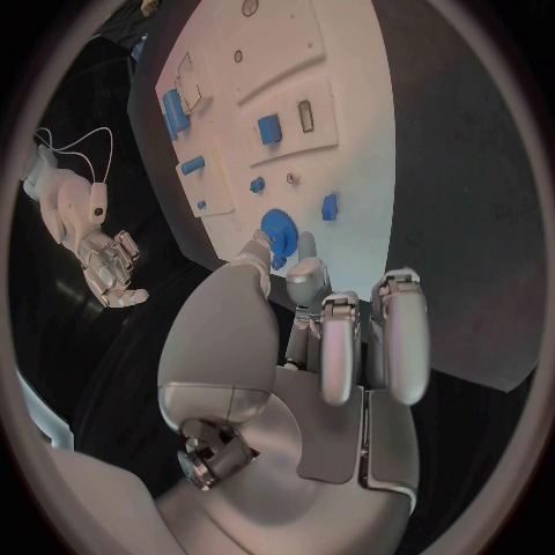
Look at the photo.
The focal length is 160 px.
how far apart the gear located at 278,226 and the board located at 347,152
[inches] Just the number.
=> 4.4
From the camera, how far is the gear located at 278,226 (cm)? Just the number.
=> 20.2
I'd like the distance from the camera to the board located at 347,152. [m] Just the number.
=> 0.120
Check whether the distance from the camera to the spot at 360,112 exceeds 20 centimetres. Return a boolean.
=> False
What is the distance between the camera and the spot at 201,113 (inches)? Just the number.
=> 6.9
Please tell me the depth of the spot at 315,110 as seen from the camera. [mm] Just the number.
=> 109
